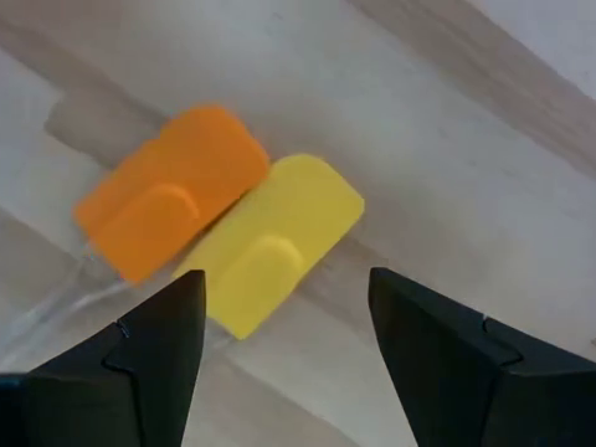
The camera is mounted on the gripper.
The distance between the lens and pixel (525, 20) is 119 mm.
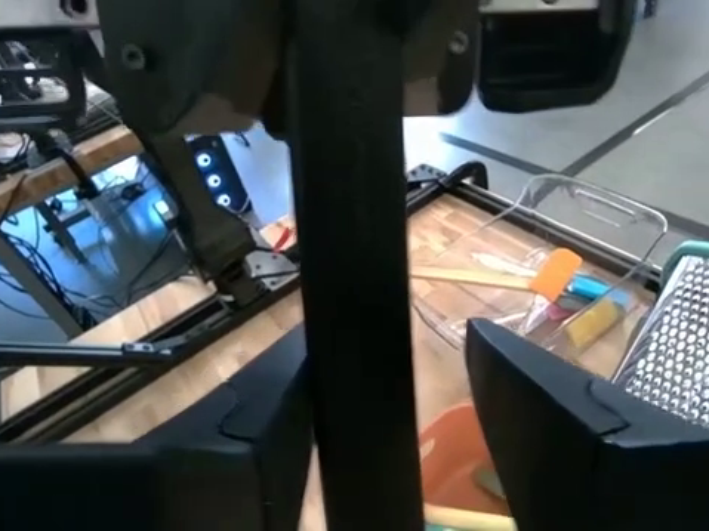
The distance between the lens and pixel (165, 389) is 626 mm.
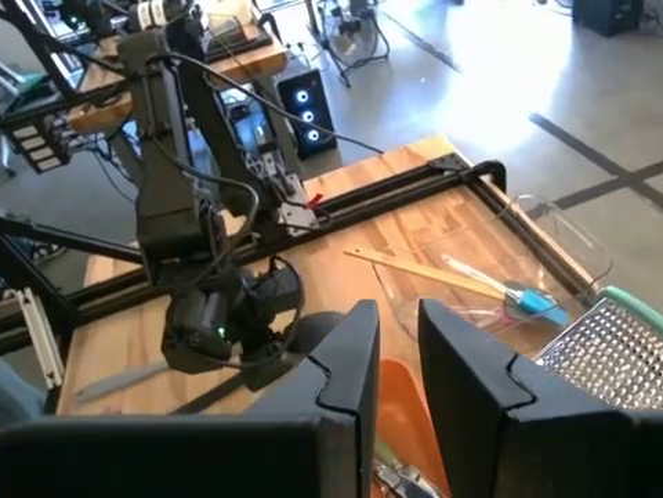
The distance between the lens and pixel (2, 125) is 1608 mm.
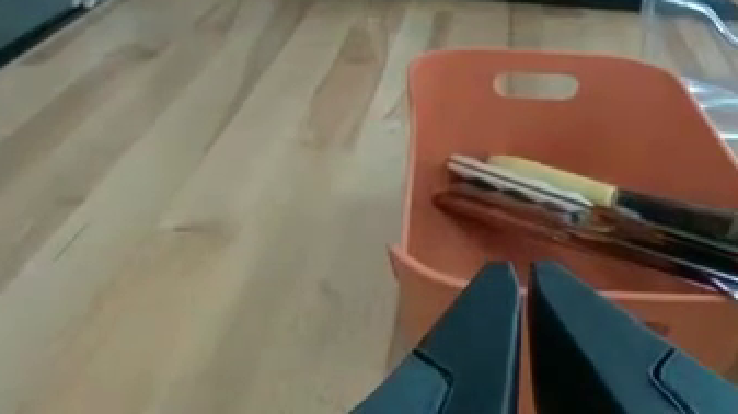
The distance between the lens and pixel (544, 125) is 408 mm.
